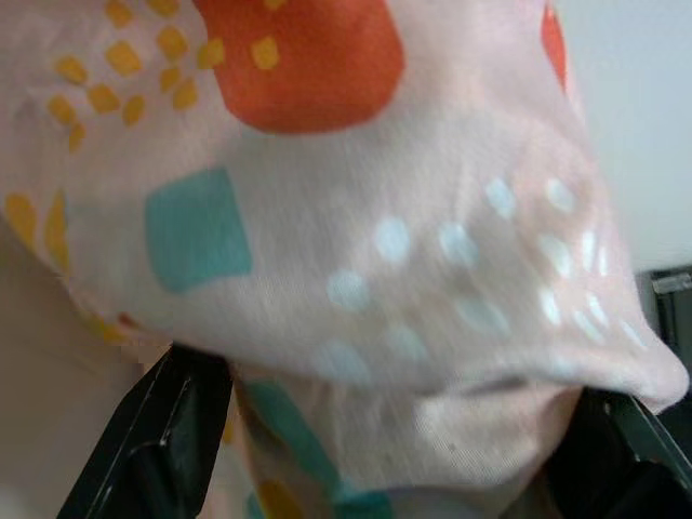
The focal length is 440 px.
(1) Find the distance between pixel column 387, row 430 and the pillow cloth seen at column 357, row 281. Roughly is fine. Reply in plain English.
Solution: That's roughly 1 inch.
(2) Depth to pixel column 388, row 491, please. Roughly is fine. Reply in plain English.
Solution: Maybe 3 inches.
(3) Is the pillow cloth seen at column 357, row 281 more distant from the camera than 5 inches? Reply YES or NO.
Solution: NO.
(4) depth from camera for pixel column 613, row 443
Roughly is fine. Reply in plain English.
Solution: Its depth is about 3 inches.
(5) Where along the depth axis is pixel column 147, row 475, counting from the camera? Roughly is fine. Reply in plain English.
Solution: The depth is 3 inches.
(6) How far does pixel column 505, row 109 lie from the point of view of this shot? Roughly is fine. Reply in plain English.
Solution: Approximately 3 inches.
(7) How far away does pixel column 387, row 430 sit from the point where this was shot? Roughly is fine. Reply in plain English.
Solution: Approximately 3 inches.
(8) Pixel column 123, row 406 from pixel column 613, row 443, distance? Roughly is fine. Reply in plain English.
Solution: Somewhere around 3 inches.
